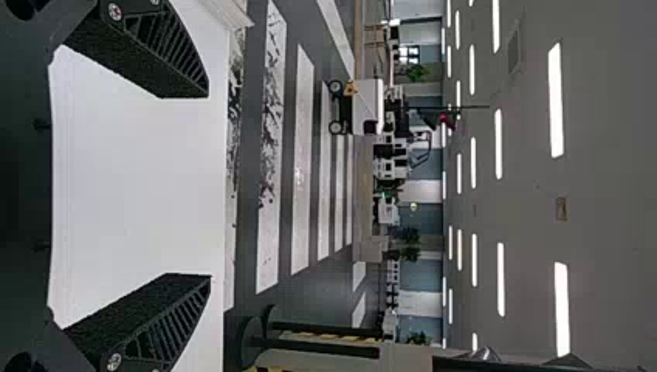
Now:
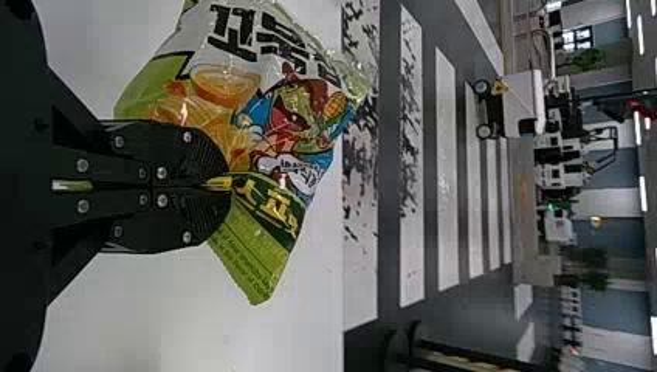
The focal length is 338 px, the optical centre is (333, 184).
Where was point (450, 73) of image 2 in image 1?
[309, 70]
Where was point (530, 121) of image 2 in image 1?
[373, 123]
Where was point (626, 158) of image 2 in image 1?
[436, 157]
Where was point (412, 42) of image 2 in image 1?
[277, 36]
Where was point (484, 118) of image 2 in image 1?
[336, 115]
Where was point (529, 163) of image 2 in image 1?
[369, 157]
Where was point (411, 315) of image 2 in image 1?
[264, 300]
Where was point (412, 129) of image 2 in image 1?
[273, 122]
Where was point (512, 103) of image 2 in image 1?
[359, 104]
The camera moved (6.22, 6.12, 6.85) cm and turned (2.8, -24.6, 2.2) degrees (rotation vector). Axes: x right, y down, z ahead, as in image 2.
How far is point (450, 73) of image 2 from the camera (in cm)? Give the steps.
In image 1: (309, 70)
Lens distortion: small
With the camera's turn undone = (309, 70) rotated by (-2.8, 24.6, -2.2) degrees = (454, 80)
Shift in y = 80 - 73 = 7 px, too small to triangulate
Depth by eye: about 345.5 cm
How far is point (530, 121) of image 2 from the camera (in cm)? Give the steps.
In image 1: (373, 123)
Lens distortion: small
With the camera's turn undone = (373, 123) rotated by (-2.8, 24.6, -2.2) degrees = (535, 127)
Shift in y = 127 - 121 = 6 px, too small to triangulate
Depth by eye: about 381.1 cm
